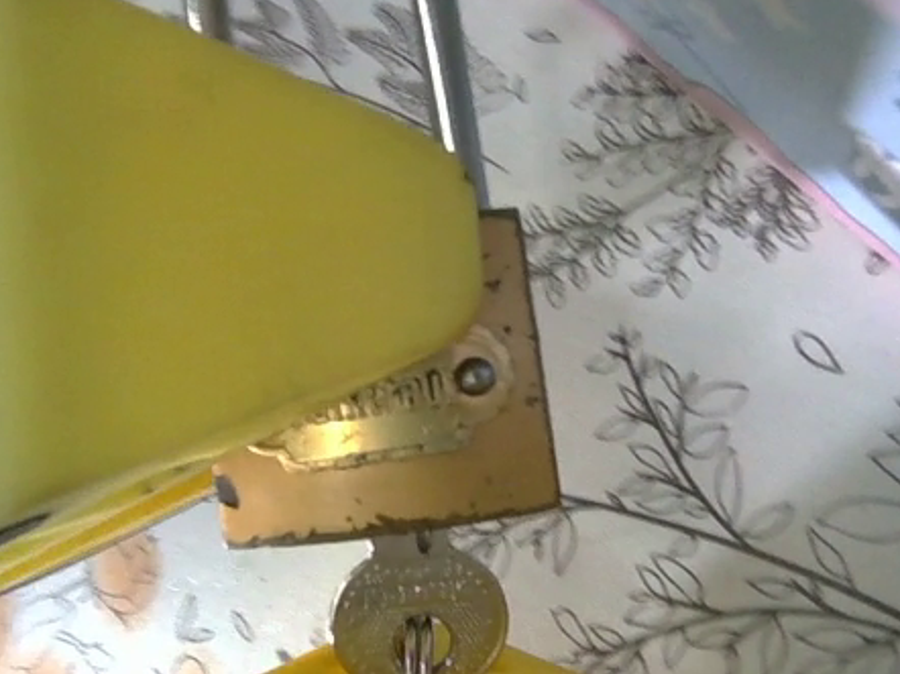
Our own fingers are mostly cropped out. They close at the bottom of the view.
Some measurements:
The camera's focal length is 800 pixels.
Move the end effector until it points at the key at (420,589) — how far in each direction, sideways and vertical? Report lengths in mm.
Right 1mm / up 24mm
Robot, how far up or down in your own frame do you need to shift to line up with the small brass padlock at (446,442)? Report lengths in mm.
Up 38mm
How far to the left or right of where the gripper is pointing is the small brass padlock at (446,442)? Report lengths in mm.
Right 3mm
